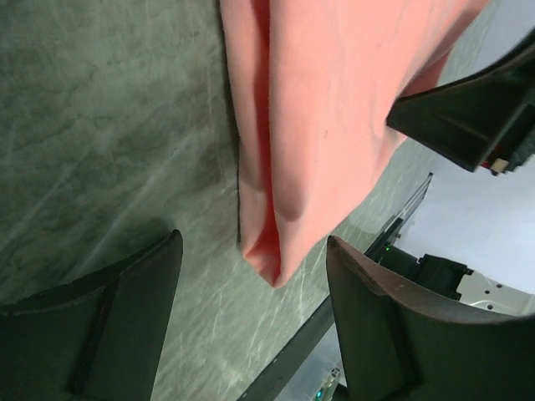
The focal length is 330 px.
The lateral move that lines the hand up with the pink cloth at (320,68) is 3 cm to the right.
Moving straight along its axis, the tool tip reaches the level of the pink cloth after 4 cm.
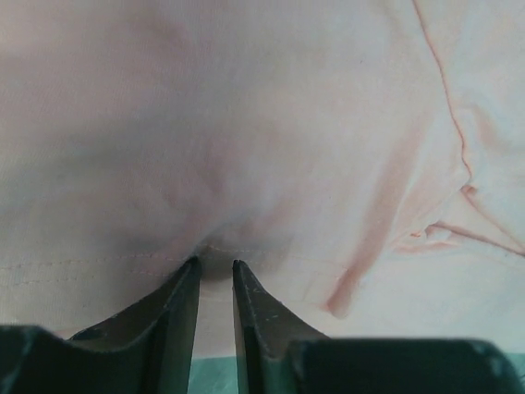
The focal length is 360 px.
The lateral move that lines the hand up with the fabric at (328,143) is 5 cm to the right.
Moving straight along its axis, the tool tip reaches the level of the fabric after 4 cm.
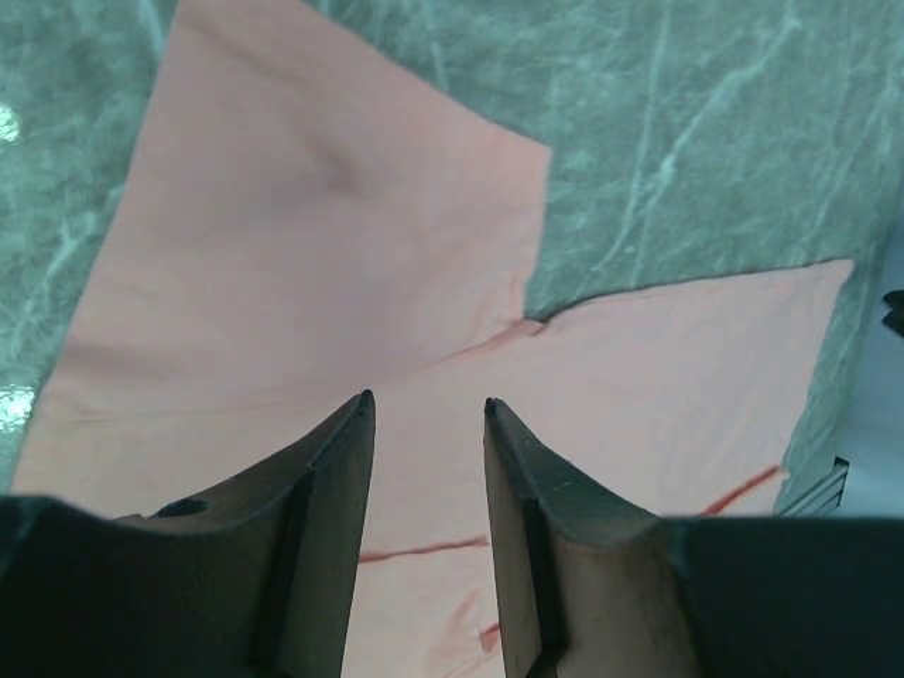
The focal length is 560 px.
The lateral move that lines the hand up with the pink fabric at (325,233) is 5 cm to the left.
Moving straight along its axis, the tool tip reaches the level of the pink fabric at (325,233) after 11 cm.
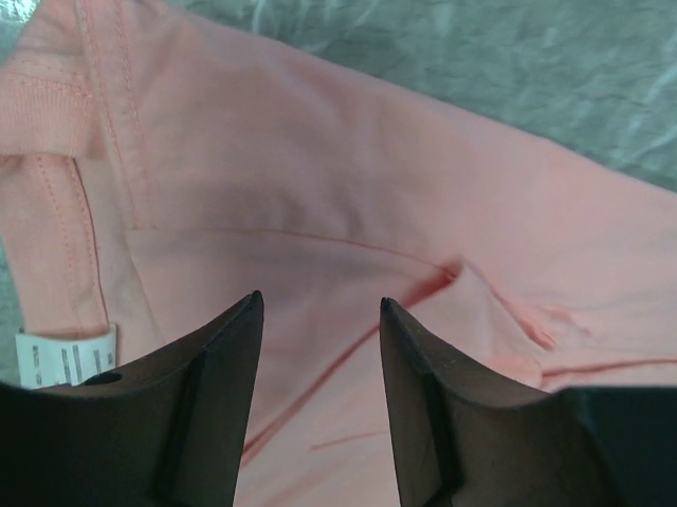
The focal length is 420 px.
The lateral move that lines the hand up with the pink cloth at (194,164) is 4 cm to the left.
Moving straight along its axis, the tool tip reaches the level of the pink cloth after 3 cm.
